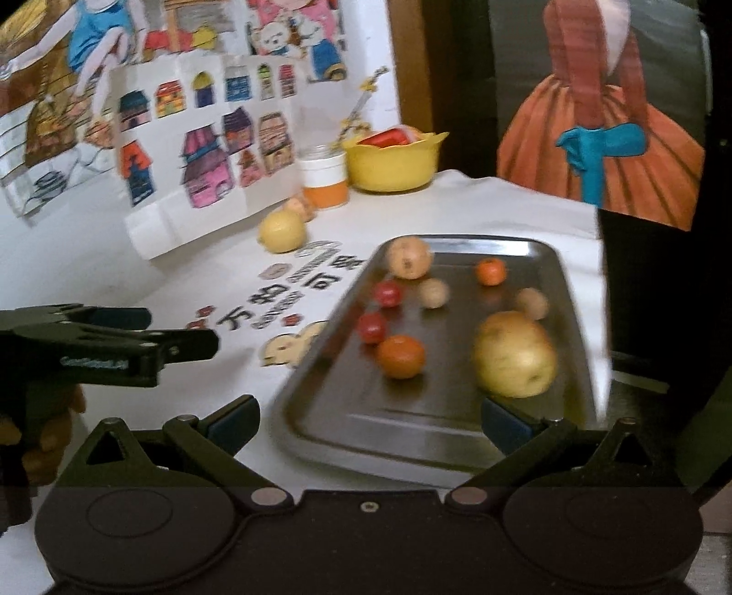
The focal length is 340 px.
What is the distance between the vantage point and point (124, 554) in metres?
0.03

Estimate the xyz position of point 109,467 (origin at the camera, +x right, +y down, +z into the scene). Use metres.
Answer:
(-0.054, 0.031, 0.050)

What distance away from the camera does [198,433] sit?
0.08 m

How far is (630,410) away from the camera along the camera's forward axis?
82.8 cm

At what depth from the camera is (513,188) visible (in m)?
0.59

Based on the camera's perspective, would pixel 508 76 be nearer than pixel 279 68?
No

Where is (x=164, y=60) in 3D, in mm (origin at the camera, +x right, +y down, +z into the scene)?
(-260, -324, 282)

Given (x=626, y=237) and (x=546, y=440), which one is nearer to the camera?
(x=546, y=440)

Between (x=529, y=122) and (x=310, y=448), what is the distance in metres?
0.89

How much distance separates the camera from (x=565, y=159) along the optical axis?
709 millimetres

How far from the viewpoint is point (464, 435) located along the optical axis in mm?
189

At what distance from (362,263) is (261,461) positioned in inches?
10.06

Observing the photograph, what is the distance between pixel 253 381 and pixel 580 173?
2.910 feet

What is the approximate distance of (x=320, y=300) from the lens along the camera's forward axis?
1.093ft

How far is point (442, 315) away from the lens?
29.0cm

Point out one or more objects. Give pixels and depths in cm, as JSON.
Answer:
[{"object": "orange", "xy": [401, 356], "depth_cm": 22.3}, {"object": "larger speckled tan fruit", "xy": [409, 258], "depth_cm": 32.6}, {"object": "big yellow pear", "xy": [514, 354], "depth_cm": 17.5}, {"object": "metal tray", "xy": [411, 439], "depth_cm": 19.2}]

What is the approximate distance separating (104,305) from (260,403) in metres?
0.28

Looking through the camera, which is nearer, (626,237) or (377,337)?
(377,337)
